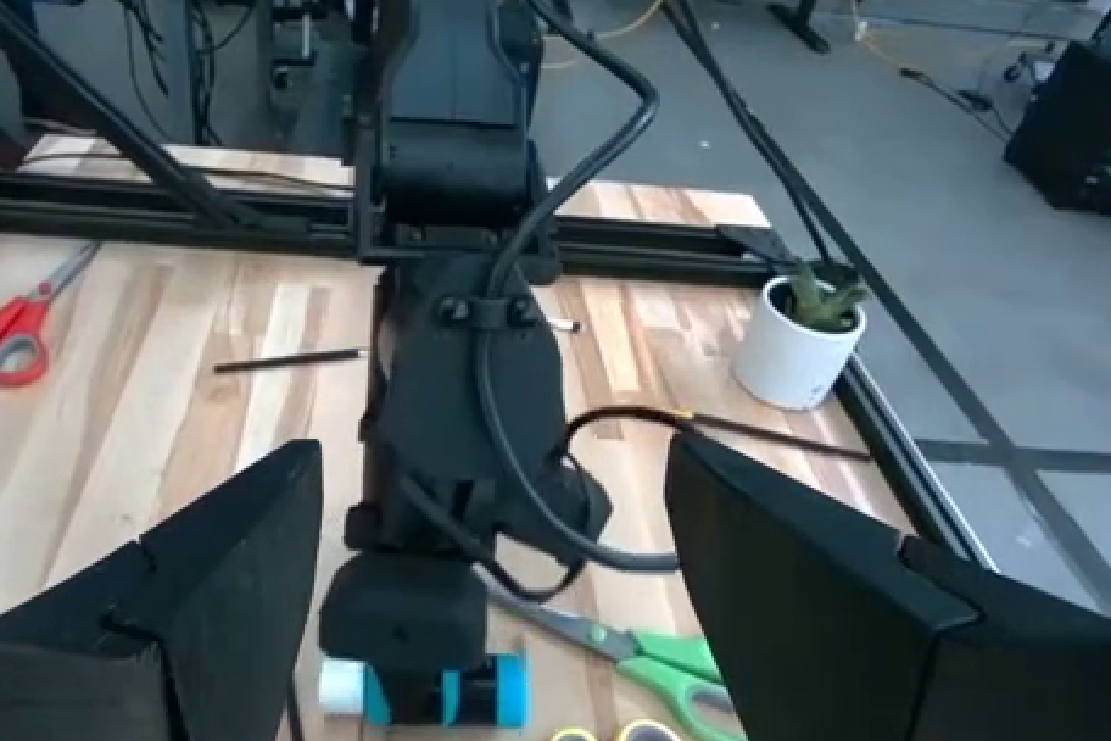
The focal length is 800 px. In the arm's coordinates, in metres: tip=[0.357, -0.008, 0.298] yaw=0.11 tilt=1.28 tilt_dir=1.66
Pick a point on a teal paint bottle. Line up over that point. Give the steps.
Teal paint bottle: at (447, 693)
Going straight down, the gripper lands: below the image
Error right in the image ~ 0.008 m
Error up in the image ~ 0.122 m
Image right, in the arm's axes = (cos(yaw), sin(yaw)) = (cos(0.11), sin(0.11)) = (0.994, 0.110)
Image up, in the arm's axes = (-sin(yaw), cos(yaw)) = (-0.110, 0.994)
Move = error right * image right + error up * image up = 0.008 * (0.994, 0.110) + 0.122 * (-0.110, 0.994) = (-0.005, 0.122) m
Target = tip + move = (0.357, -0.008) + (-0.005, 0.122) = (0.352, 0.114) m
Length of the move = sqrt((-0.005)**2 + 0.122**2) = 0.122 m
Lined up to begin with (within 0.02 m)? 0.122 >= 0.02, so no
